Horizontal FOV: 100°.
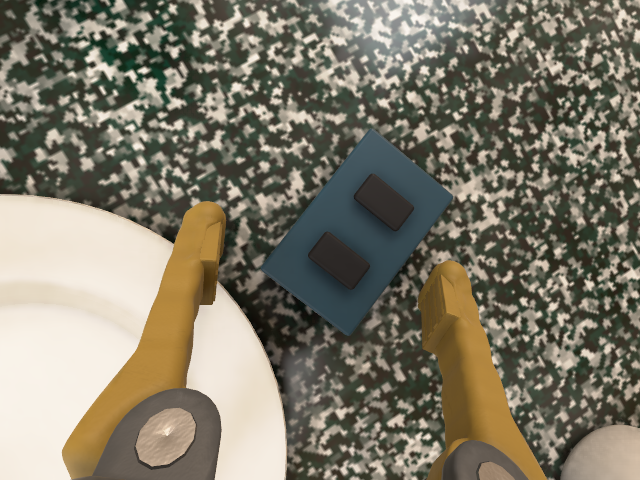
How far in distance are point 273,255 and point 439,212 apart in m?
0.086

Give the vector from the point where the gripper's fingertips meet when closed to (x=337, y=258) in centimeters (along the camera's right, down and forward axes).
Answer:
(0.4, 0.1, -0.7)

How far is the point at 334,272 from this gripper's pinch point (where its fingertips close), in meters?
0.011

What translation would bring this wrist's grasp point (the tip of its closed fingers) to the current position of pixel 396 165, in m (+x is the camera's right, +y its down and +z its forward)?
(0.034, -0.045, 0.000)

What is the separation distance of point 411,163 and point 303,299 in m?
0.086

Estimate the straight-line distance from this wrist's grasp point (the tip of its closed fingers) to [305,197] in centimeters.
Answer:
4.1

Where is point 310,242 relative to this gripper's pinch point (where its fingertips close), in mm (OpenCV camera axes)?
(-9, -7, -4)

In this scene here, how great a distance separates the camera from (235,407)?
138mm

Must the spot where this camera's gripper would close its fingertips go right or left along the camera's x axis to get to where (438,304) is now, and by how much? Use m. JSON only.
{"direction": "right", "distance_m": 0.044}

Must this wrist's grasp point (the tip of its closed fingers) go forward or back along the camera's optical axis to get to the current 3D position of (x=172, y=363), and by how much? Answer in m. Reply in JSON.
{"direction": "back", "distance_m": 0.075}

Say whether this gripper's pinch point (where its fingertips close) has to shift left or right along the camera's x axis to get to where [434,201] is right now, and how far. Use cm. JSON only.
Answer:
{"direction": "right", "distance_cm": 5.4}

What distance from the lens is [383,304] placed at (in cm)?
16.1

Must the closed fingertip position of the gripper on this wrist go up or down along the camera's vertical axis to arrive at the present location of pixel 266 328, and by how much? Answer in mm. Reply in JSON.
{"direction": "down", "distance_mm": 43}

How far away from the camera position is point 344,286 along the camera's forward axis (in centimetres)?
13.3

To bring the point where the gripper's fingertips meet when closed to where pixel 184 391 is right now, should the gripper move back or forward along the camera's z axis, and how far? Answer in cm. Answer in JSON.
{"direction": "back", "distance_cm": 8.1}

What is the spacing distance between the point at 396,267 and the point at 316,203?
0.167ft

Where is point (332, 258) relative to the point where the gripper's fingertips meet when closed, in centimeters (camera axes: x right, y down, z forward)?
(0.2, 0.1, -0.7)

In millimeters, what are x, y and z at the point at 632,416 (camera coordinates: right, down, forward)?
(203, 115, 176)

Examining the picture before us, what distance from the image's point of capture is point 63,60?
146 mm

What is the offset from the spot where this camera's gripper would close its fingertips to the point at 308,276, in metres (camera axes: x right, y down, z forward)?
(-0.010, 0.010, -0.004)
